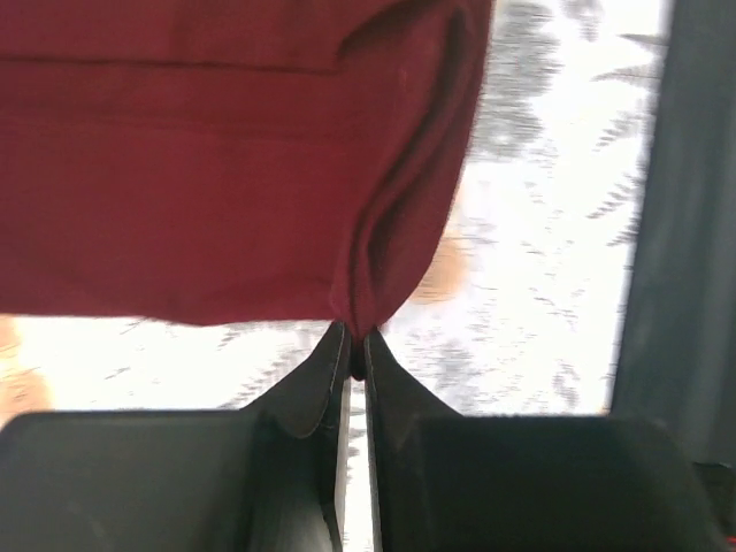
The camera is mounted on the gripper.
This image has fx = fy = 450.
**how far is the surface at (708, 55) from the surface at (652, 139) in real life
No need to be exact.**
The direct distance between the surface at (652, 139) and the surface at (708, 55) works out to 51 millimeters.

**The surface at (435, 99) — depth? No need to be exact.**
The surface at (435, 99) sits 211 millimeters from the camera.

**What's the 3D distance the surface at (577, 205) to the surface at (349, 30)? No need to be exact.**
The surface at (349, 30) lies at a distance from the surface at (577, 205) of about 151 millimeters.

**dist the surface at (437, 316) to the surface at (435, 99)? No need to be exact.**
distance from the surface at (437, 316) to the surface at (435, 99) is roughly 113 millimeters

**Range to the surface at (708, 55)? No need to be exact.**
From where the picture was taken, the surface at (708, 55) is about 237 millimeters away.

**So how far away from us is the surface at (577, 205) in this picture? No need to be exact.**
From the lens, the surface at (577, 205) is about 246 millimeters away.

